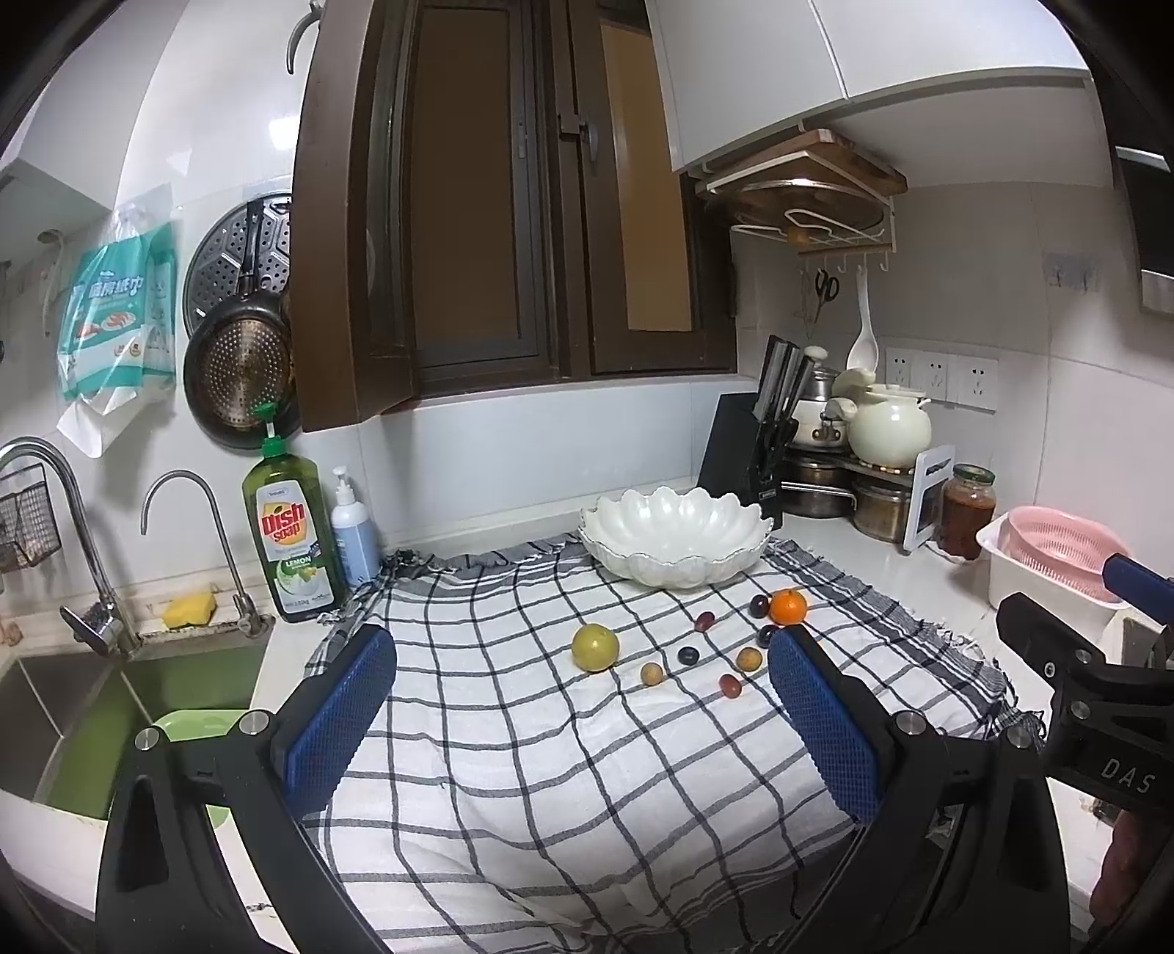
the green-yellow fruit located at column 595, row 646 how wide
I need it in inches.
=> Around 1.9 inches.
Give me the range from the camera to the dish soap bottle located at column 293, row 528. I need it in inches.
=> Around 19.4 inches.
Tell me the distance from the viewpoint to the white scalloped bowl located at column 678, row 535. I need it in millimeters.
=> Around 722 millimeters.
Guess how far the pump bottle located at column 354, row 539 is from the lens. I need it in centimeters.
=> Around 57.1 centimeters.
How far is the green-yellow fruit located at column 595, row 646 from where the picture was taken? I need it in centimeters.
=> Around 42.5 centimeters.
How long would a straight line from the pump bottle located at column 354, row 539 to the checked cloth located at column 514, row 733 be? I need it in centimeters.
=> Around 36.7 centimeters.
